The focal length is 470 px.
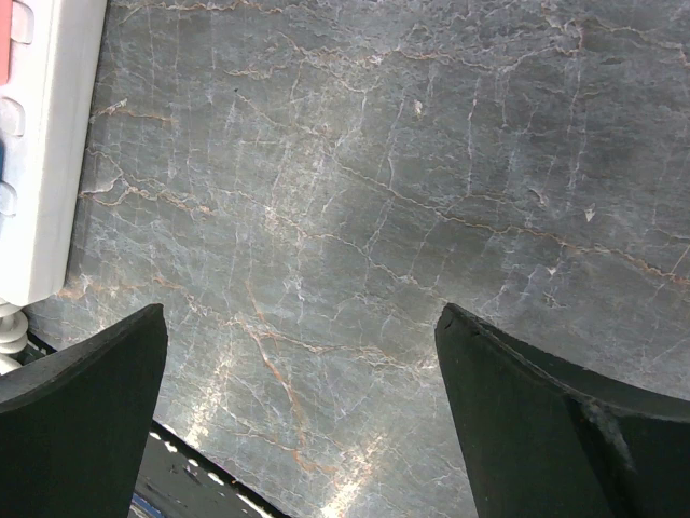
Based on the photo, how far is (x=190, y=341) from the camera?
24.8cm

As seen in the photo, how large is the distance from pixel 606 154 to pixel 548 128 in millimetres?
21

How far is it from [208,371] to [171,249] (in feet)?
0.229

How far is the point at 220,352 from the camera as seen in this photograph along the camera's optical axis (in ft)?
0.797

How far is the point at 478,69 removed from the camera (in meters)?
0.171

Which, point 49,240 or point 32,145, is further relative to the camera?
point 49,240

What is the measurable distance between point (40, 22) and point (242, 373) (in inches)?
7.31

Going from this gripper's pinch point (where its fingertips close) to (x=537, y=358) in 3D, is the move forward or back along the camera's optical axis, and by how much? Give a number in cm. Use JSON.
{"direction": "back", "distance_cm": 4.7}

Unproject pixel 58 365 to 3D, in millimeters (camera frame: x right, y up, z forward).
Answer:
(-58, -22, 89)

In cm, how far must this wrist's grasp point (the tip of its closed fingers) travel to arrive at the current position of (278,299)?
7.6

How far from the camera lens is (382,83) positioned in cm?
18.1

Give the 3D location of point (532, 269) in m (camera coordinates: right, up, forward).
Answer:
(0.071, -0.004, 0.185)

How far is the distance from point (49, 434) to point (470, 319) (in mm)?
102

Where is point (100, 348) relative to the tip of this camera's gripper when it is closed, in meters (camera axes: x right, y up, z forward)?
(-0.040, -0.003, -0.049)

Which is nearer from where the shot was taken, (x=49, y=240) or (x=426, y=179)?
(x=426, y=179)

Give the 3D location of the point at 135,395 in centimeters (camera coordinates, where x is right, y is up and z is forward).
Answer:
(-5.4, -3.5, 11.5)

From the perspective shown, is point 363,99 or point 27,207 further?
point 27,207

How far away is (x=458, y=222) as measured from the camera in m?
0.188

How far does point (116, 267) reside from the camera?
0.248 metres

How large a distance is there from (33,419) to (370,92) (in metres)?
0.157

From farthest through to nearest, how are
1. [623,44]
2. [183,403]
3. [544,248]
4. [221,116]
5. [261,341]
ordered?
1. [183,403]
2. [261,341]
3. [221,116]
4. [544,248]
5. [623,44]

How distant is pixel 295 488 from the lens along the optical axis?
25.4 cm

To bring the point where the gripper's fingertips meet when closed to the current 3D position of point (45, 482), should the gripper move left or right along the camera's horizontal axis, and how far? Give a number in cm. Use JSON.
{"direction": "left", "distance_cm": 3.7}

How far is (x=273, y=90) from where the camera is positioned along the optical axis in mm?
194

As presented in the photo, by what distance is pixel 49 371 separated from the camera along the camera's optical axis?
3.38 inches

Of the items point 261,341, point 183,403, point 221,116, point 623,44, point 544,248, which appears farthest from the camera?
point 183,403

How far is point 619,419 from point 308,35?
0.170 meters
